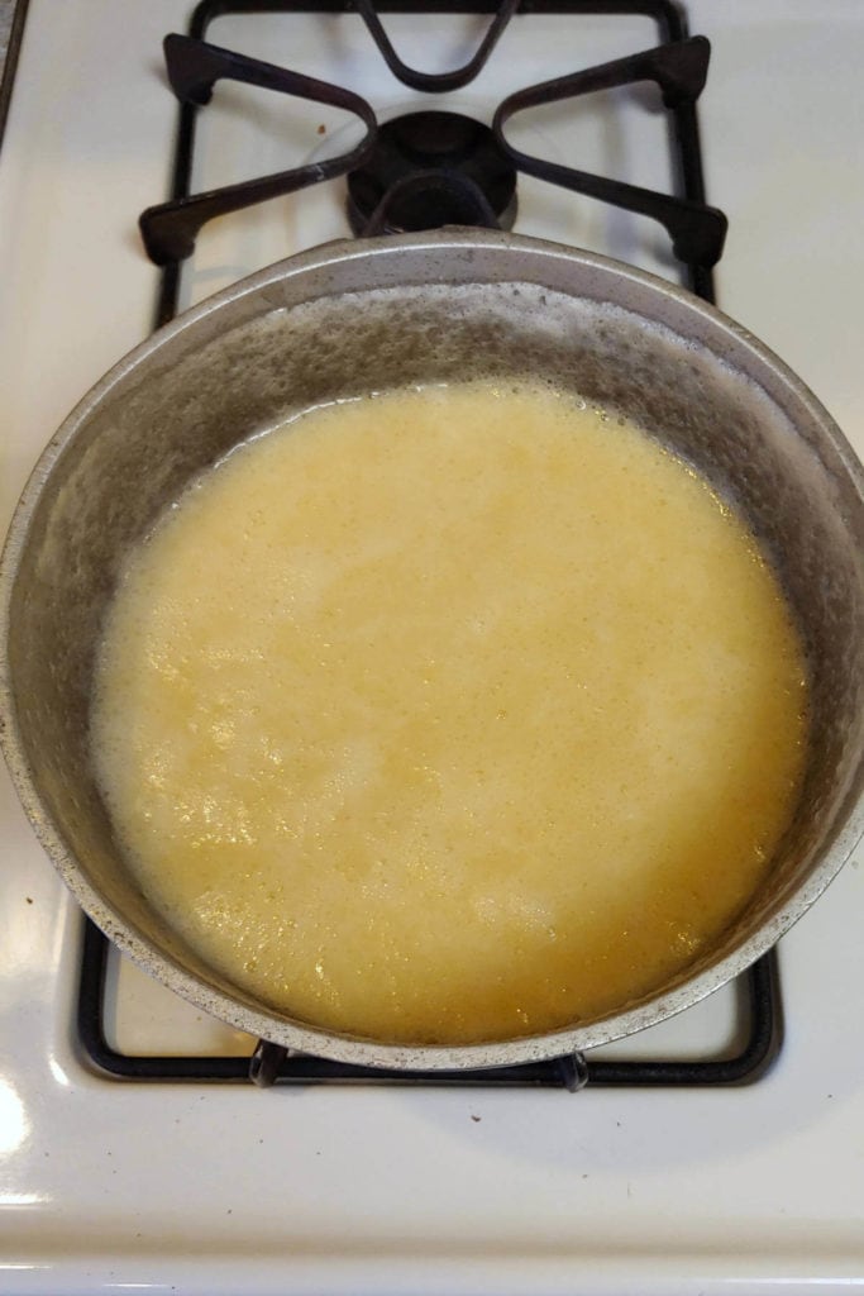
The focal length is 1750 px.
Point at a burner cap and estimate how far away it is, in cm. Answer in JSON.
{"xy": [432, 175], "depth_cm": 64.7}
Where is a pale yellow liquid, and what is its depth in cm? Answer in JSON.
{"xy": [450, 715], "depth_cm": 62.6}
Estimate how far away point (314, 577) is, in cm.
65.3
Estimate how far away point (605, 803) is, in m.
0.612
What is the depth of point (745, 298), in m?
0.670
